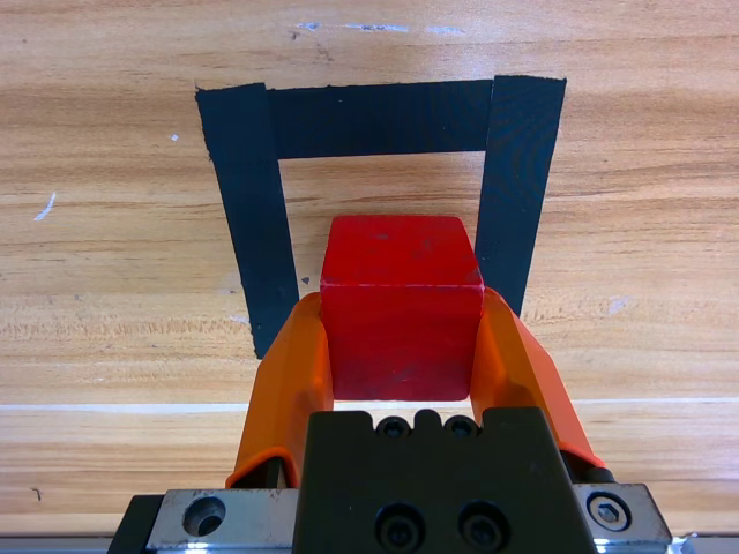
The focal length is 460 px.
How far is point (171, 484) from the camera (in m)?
0.24
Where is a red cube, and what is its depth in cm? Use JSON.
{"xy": [401, 282], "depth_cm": 10.9}
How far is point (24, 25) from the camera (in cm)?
11.8
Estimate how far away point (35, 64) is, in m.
0.12
